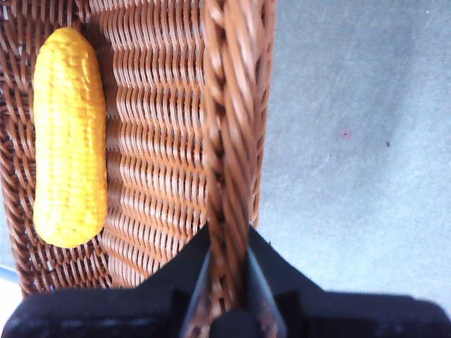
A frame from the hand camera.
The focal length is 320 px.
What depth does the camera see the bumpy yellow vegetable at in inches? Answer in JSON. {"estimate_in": 8.1}
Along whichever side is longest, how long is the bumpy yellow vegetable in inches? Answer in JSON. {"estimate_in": 5.8}
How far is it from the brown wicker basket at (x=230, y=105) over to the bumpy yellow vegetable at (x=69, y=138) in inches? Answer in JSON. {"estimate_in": 5.9}
